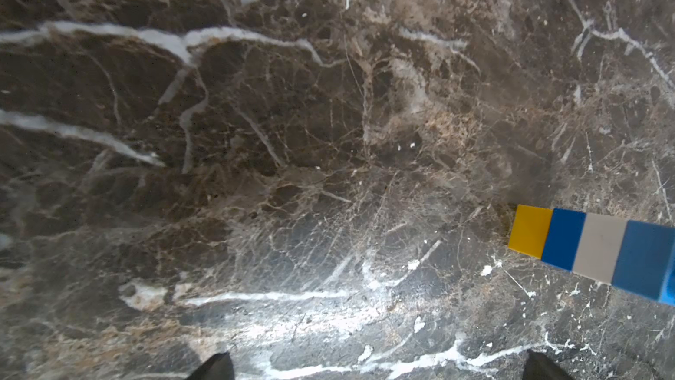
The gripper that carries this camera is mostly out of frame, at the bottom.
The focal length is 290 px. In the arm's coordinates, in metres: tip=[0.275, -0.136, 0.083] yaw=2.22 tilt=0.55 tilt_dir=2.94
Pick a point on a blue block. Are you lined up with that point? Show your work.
Blue block: at (640, 256)
Going straight down, the gripper lands at: (321, 287)
Gap right in the image: about 0.130 m
Gap up in the image: about 0.023 m
Image right, in the arm's axes = (cos(yaw), sin(yaw)) = (cos(2.22), sin(2.22)) = (-0.605, 0.797)
Image up, in the arm's axes = (-sin(yaw), cos(yaw)) = (-0.797, -0.605)
Move = gap right * image right + gap up * image up = 0.130 * (-0.605, 0.797) + 0.023 * (-0.797, -0.605) = (-0.097, 0.090) m
Goal = tip + move = (0.275, -0.136) + (-0.097, 0.090) = (0.178, -0.046) m
Length of the move = sqrt((-0.097)^2 + 0.090^2) = 0.132 m
Lined up (within 0.02 m)? 0.132 >= 0.02, so no
